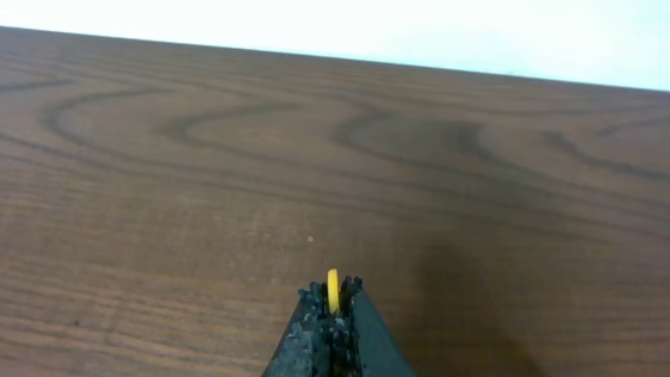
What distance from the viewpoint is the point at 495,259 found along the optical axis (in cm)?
25.3

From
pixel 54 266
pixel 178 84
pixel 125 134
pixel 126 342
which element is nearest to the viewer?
pixel 126 342

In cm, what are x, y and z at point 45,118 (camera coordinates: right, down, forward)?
(-23.8, -5.8, 30.8)

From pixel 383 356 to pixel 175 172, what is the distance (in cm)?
25.5

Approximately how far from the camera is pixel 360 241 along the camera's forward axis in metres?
0.26

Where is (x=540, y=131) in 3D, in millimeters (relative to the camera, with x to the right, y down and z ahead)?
(165, -46, 315)

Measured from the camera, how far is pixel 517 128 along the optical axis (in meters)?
0.32

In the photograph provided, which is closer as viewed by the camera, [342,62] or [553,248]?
[553,248]

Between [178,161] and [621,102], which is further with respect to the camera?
[621,102]

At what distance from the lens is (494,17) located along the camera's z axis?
300 millimetres

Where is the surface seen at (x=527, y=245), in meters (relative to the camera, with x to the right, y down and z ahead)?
(0.127, 0.037, 0.259)

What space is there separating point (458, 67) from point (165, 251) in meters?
0.28

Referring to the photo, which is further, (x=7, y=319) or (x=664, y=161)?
(x=664, y=161)

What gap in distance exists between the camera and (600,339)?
227 mm

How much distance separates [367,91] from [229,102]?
0.389 ft

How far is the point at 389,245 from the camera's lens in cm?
25.6

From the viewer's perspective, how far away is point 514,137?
0.31m

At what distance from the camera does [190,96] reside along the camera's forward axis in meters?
0.33

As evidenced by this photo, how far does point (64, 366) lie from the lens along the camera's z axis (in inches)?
8.18

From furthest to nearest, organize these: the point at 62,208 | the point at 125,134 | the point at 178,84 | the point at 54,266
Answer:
1. the point at 178,84
2. the point at 125,134
3. the point at 62,208
4. the point at 54,266

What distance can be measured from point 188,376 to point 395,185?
17.8 cm

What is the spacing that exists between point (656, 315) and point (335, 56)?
298 mm

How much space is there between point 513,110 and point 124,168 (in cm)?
31.4
